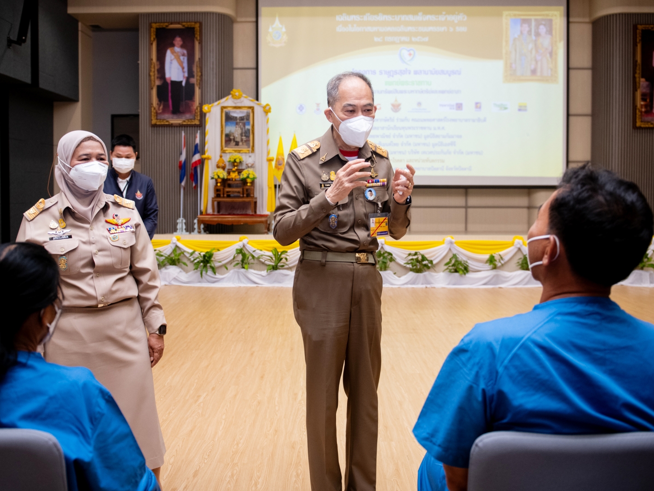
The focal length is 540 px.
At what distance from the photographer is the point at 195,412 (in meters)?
2.93

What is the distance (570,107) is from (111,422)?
35.1 ft

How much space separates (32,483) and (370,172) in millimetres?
1297

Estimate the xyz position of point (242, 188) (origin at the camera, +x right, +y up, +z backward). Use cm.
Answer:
(-143, 96, -905)

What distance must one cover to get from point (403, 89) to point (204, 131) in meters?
3.71

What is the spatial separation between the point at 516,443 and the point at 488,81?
9877 mm

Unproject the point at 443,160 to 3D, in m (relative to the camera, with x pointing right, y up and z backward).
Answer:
(2.13, 1.56, -9.82)

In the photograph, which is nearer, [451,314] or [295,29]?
[451,314]

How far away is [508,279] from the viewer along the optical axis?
7.20 metres

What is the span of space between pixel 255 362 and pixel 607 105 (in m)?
8.74

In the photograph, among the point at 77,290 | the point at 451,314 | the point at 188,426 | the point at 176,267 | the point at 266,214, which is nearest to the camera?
the point at 77,290

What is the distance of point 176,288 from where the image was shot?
6.90m

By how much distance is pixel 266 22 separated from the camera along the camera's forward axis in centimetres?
984

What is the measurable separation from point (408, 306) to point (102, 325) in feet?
14.1

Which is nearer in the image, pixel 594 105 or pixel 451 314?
pixel 451 314

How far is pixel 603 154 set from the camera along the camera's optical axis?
9796 mm

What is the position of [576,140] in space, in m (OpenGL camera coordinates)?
(4.71, 1.97, -10.09)

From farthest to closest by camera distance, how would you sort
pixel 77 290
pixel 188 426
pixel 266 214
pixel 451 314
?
pixel 266 214 → pixel 451 314 → pixel 188 426 → pixel 77 290

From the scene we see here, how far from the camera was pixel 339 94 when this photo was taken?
1930mm

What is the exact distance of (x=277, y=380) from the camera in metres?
3.47

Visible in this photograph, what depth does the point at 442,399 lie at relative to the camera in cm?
102

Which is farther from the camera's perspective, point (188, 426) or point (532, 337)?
point (188, 426)

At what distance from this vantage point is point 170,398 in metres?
3.14
